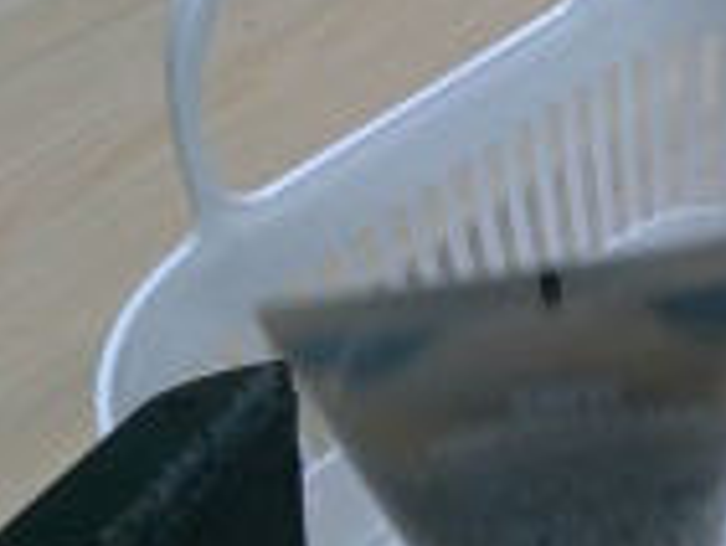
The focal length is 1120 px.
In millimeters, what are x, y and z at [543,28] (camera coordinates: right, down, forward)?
(35, -47, 216)

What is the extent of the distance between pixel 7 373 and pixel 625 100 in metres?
0.181

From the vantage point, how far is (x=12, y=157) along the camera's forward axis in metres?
0.377

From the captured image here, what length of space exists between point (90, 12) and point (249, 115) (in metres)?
0.083

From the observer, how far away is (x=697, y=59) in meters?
0.234

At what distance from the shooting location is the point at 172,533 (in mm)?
77

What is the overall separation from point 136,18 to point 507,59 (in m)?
0.228

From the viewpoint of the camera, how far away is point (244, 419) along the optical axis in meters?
0.090

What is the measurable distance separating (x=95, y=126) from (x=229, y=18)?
61 mm

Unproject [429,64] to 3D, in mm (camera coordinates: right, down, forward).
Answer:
(24, -68, 374)

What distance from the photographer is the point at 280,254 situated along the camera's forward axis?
20.5 cm

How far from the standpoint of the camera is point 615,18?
8.80 inches

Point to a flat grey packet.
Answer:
[574,430]

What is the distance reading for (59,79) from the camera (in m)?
0.398

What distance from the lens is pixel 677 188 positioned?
26.1 centimetres
